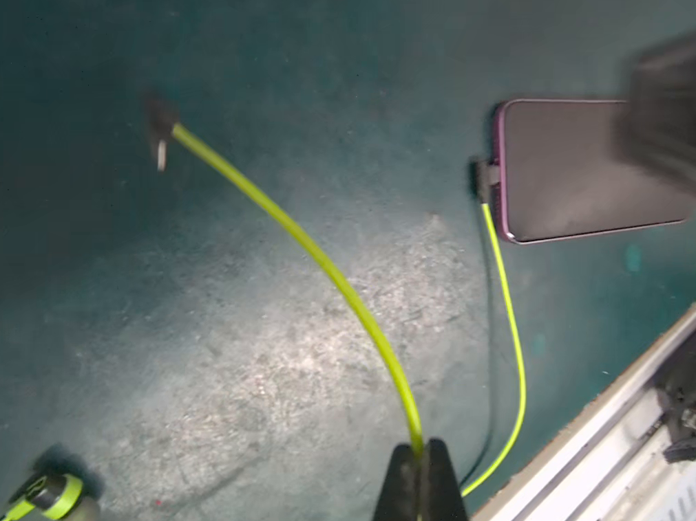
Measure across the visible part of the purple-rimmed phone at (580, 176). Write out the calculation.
True size ≈ 7.4 cm
Endpoints: (570, 99), (588, 235)
Apparent size = √((588 - 570)² + (235 - 99)²) = 137 px
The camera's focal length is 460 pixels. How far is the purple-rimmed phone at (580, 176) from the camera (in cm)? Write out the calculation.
Distance = focal length × true size / apparent size = 460 × 7.4 / 137 = 24.8 cm
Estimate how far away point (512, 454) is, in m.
0.256
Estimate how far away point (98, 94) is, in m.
0.164
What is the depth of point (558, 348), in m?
0.267
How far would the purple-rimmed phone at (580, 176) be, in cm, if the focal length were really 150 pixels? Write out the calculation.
Distance = focal length × true size / apparent size = 150 × 7.4 / 137 = 8.1 cm
